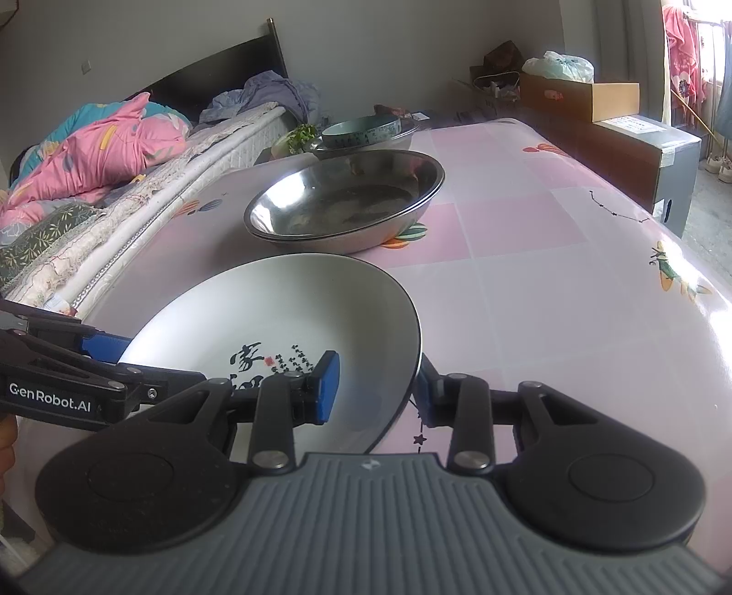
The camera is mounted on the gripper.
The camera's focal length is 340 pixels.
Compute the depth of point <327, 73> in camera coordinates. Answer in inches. 67
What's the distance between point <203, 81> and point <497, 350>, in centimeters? 219
